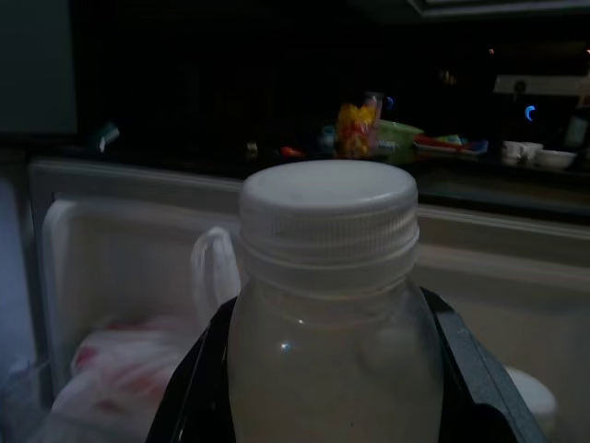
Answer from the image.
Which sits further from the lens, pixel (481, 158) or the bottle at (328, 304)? Pixel (481, 158)
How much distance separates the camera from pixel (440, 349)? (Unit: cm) 7.7 cm
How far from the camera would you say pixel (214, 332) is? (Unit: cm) 8.0 cm
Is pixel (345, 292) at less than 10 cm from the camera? Yes
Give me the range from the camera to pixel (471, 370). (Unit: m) 0.068 m
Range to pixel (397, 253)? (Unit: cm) 6.6 cm
